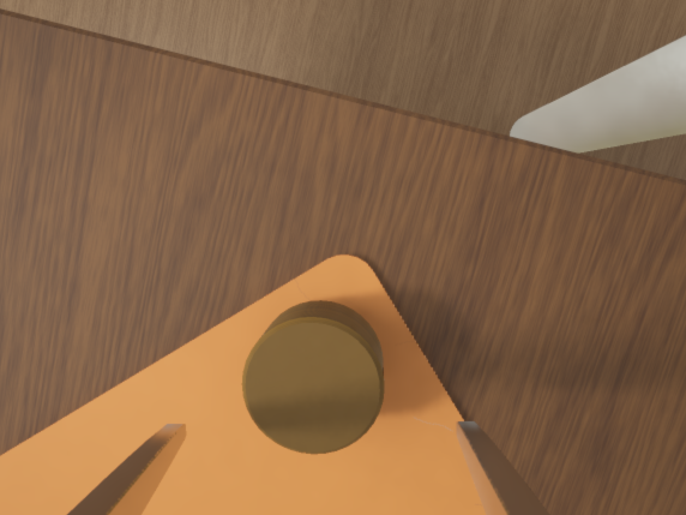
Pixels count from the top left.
Input: What's the camera depth reading for the cylinder at pixel (316, 378) (mm)? Reply in plain English.
Output: The depth of the cylinder at pixel (316, 378) is 163 millimetres.
Input: What's the depth to the surface at (268, 285) (mm)? Reply in plain English.
Output: The depth of the surface at (268, 285) is 191 millimetres.
Input: how far away is the surface at (4, 274) from the camera in this shot
In mm, please. Reply in plain English.
Output: Relative to the camera, the surface at (4, 274) sits at a depth of 197 millimetres.
